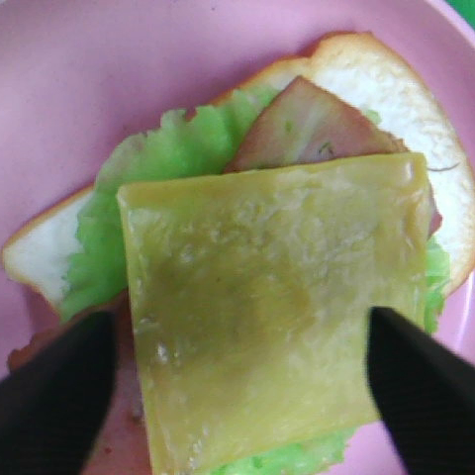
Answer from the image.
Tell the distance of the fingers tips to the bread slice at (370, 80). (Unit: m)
0.088 m.
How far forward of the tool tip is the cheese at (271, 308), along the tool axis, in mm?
13 mm.
